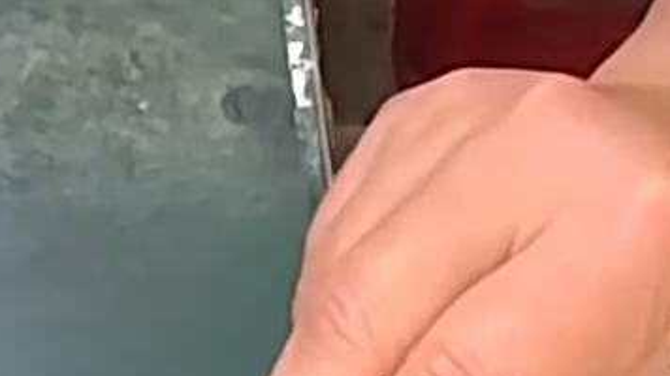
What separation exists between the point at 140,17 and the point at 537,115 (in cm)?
16.4

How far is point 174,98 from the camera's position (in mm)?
332

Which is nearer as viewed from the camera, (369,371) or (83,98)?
(369,371)

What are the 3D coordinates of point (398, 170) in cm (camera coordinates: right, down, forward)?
(1.0, -0.3, 21.5)

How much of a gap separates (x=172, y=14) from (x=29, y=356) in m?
0.096

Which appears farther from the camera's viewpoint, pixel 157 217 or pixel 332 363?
pixel 157 217

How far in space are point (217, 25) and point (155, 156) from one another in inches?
1.56

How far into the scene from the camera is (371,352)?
0.646 ft

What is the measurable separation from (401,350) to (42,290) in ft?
0.460

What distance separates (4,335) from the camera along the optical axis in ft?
1.010

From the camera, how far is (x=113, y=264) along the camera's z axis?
12.38 inches

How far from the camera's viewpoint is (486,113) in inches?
8.21

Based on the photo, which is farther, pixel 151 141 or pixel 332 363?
pixel 151 141

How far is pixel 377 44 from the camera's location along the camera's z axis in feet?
4.080

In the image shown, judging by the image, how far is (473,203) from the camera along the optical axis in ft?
0.653

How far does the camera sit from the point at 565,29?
1066 mm

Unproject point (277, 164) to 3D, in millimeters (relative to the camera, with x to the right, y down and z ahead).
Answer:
(-14, -6, 324)

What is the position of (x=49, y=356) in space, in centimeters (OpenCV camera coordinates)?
(-6.6, 3.9, 30.5)

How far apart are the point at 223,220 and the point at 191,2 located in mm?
62

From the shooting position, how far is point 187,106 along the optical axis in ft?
1.086
